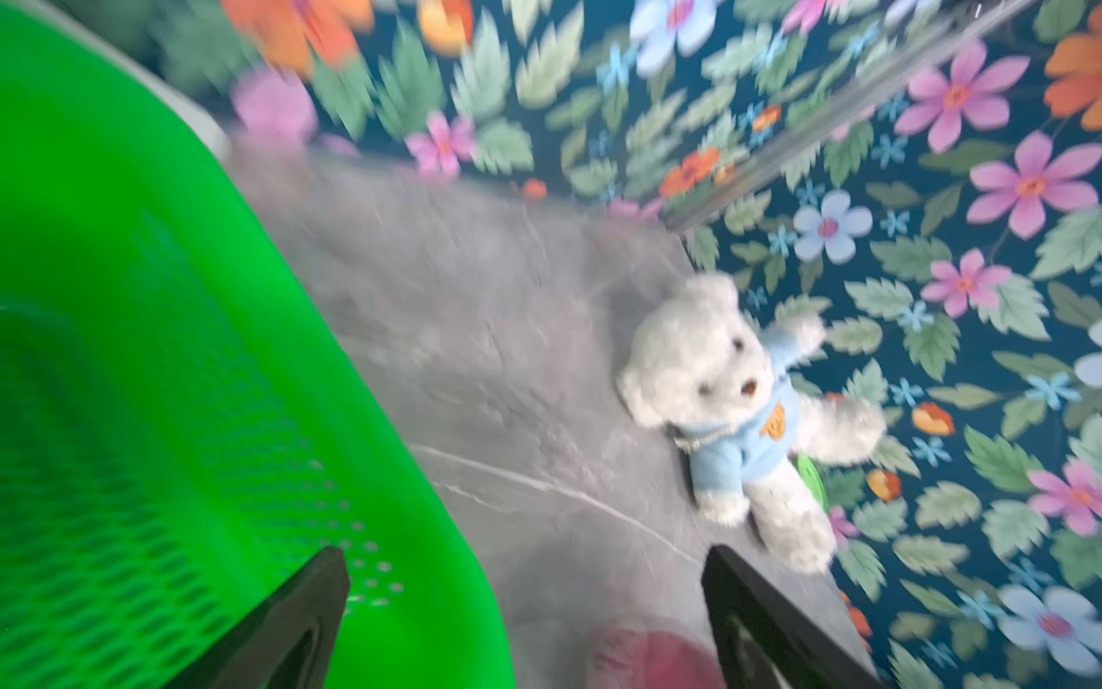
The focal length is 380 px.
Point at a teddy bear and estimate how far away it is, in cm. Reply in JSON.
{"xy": [706, 379], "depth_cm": 33.4}
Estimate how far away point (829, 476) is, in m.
0.591
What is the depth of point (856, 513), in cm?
57.2
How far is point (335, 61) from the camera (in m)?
0.241
